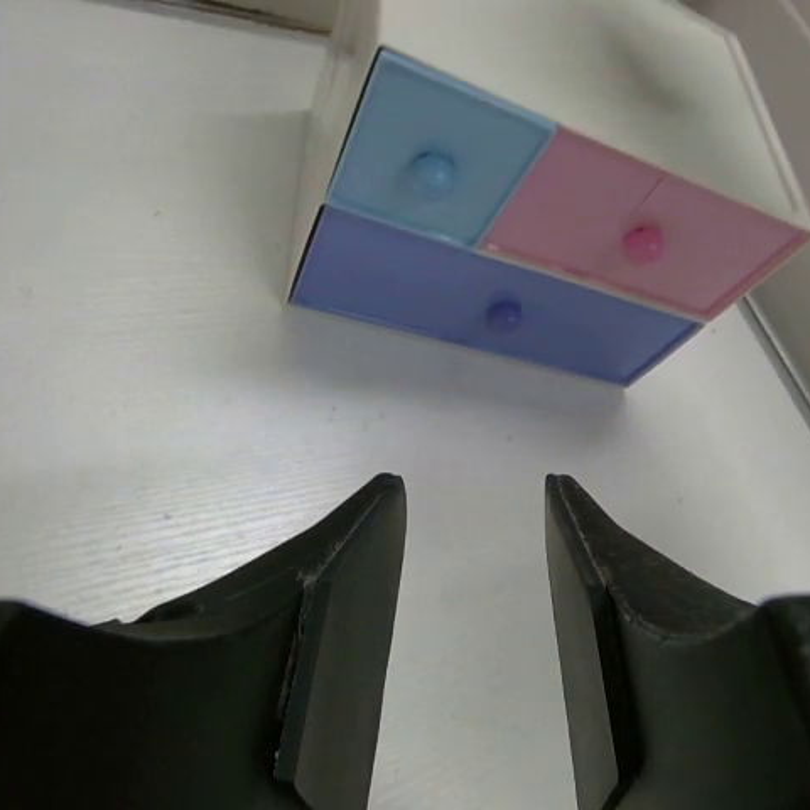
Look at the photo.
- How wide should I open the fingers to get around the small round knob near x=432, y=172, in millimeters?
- 21 millimeters
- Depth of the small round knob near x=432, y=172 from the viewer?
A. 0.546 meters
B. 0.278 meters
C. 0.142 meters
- B
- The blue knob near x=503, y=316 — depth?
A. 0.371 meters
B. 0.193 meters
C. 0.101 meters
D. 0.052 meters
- A
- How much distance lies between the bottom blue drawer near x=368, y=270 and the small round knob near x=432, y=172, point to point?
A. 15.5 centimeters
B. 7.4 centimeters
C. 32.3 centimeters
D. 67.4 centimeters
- B
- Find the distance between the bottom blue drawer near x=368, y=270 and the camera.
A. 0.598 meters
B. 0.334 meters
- B
